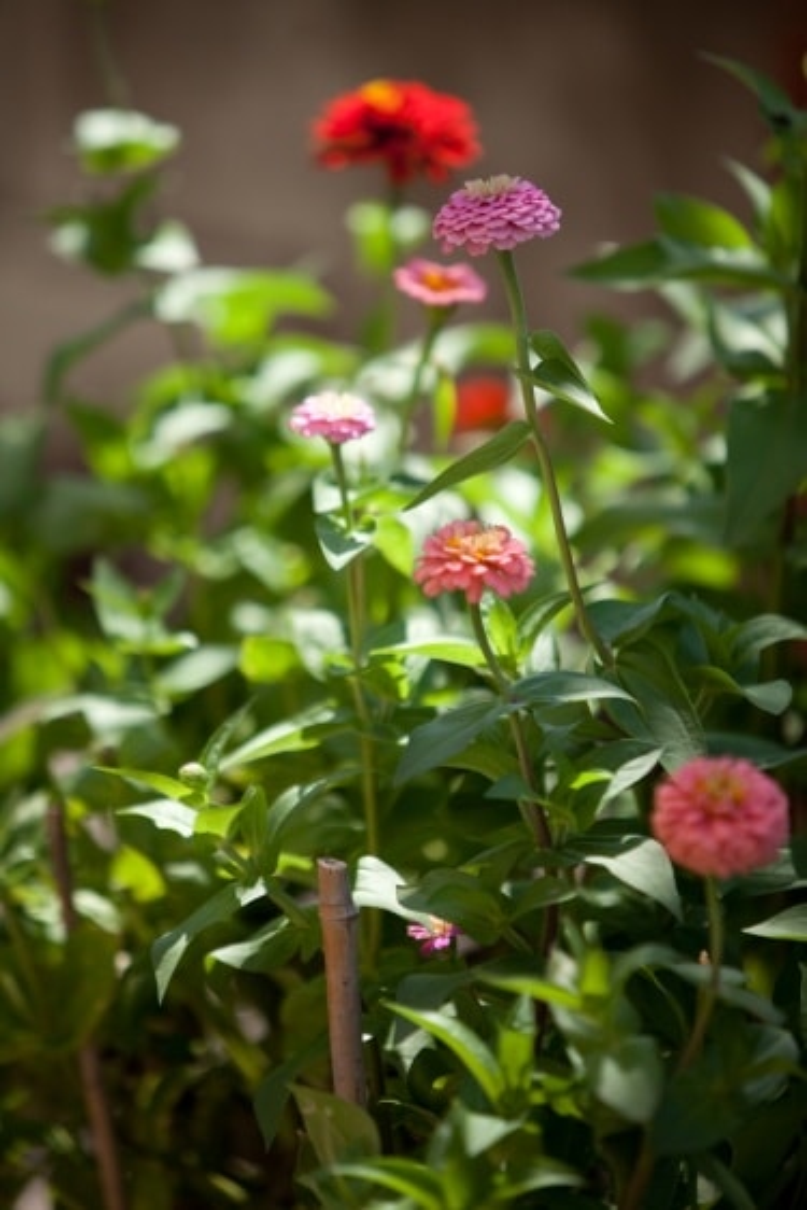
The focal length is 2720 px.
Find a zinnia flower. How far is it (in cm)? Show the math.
Pixel: (397, 130)
Edges: (313, 128), (476, 134)
Apparent size = √((476 - 313)² + (134 - 128)²) = 163 px
Real size ≈ 11.0 cm
Depth = focal length · real size / apparent size = 2720 · 11.0 / 163 = 183.6 cm
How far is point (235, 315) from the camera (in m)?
2.09
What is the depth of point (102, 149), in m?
2.02
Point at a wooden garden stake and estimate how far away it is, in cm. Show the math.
Pixel: (341, 978)
Edges: (332, 857), (354, 1103)
Apparent size = √((354 - 332)² + (1103 - 857)²) = 247 px
Real size ≈ 12.0 cm
Depth = focal length · real size / apparent size = 2720 · 12.0 / 247 = 132.1 cm
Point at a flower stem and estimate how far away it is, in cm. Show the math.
Pixel: (545, 455)
Edges: (502, 252), (605, 662)
Apparent size = √((605 - 502)² + (662 - 252)²) = 423 px
Real size ≈ 20.7 cm
Depth = focal length · real size / apparent size = 2720 · 20.7 / 423 = 133.1 cm
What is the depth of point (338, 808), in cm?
159.6
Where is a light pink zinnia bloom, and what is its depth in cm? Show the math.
Pixel: (719, 817)
Edges: (653, 808), (788, 827)
Apparent size = √((788 - 653)² + (827 - 808)²) = 136 px
Real size ≈ 6.0 cm
Depth = focal length · real size / apparent size = 2720 · 6.0 / 136 = 120.0 cm
